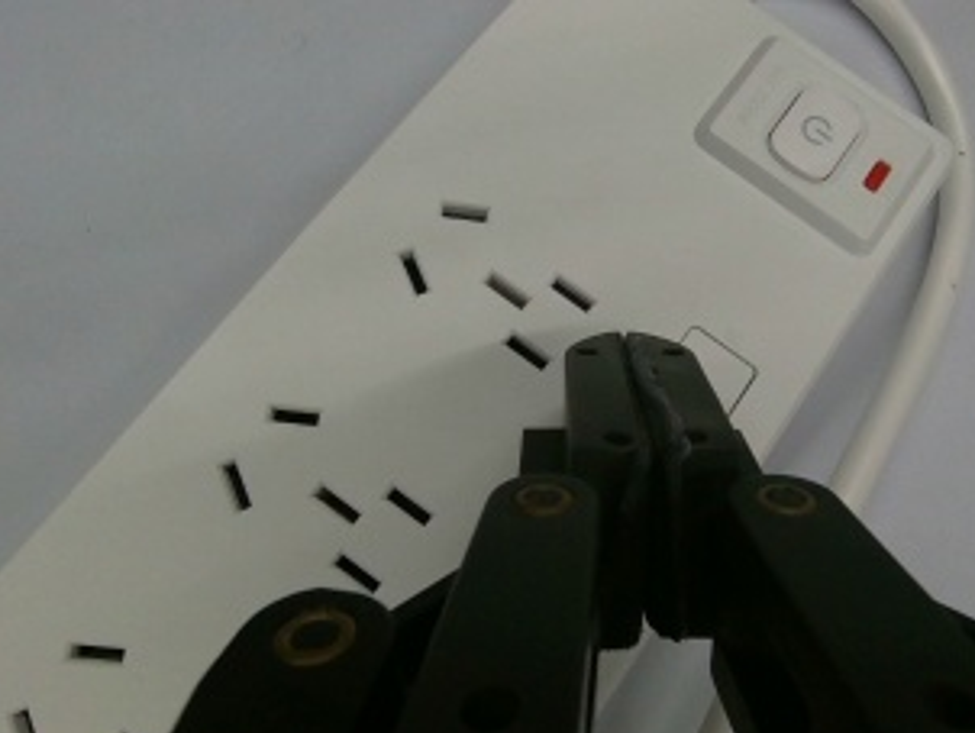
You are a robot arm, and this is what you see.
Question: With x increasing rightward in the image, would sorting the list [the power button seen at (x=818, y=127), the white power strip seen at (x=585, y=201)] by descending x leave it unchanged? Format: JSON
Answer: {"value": "yes"}

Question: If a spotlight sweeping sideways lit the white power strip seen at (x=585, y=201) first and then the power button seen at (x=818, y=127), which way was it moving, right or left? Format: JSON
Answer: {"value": "right"}

